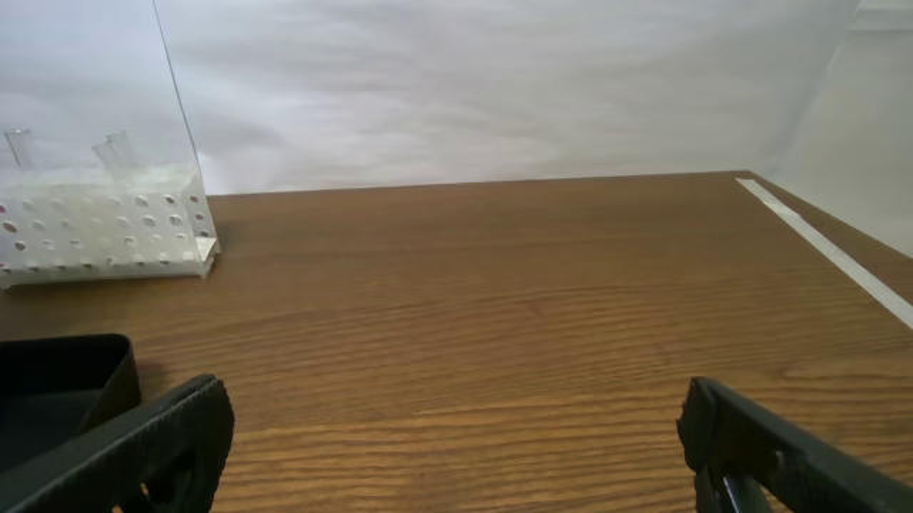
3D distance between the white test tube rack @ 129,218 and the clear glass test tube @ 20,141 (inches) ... 10.2
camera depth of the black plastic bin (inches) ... 12.5
